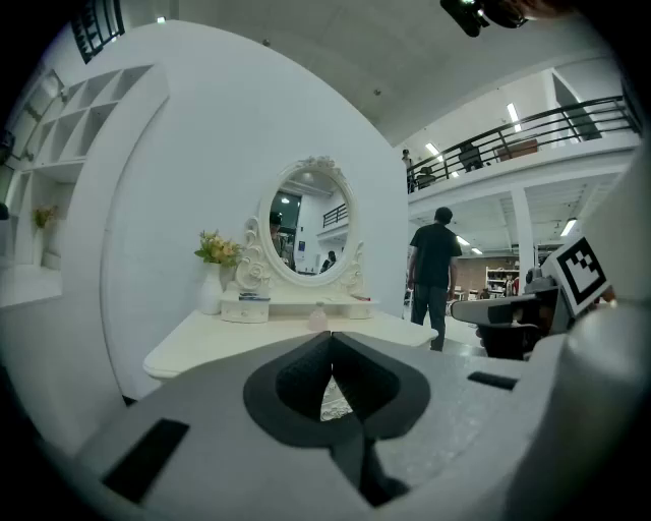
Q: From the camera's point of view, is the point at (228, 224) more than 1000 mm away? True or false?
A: false
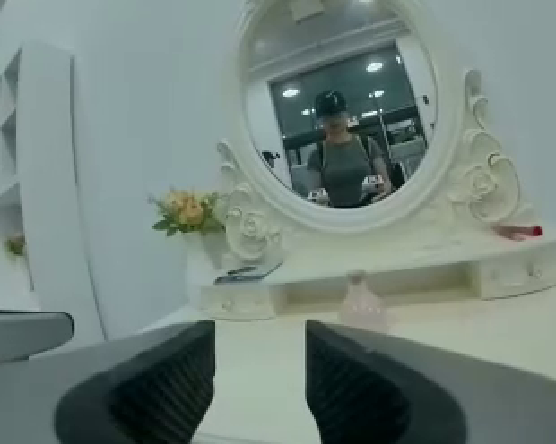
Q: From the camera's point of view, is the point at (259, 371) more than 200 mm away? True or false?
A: true
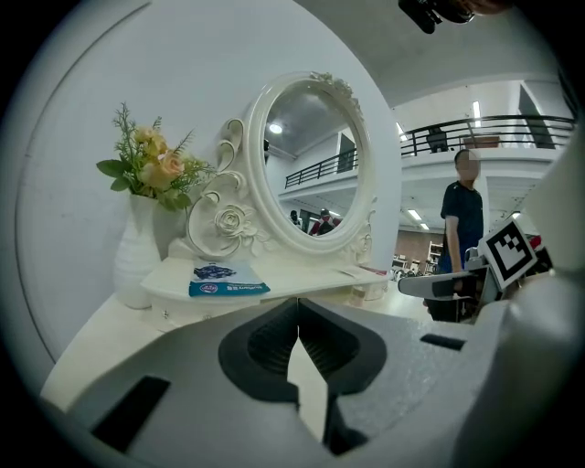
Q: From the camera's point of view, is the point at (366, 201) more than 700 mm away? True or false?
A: false
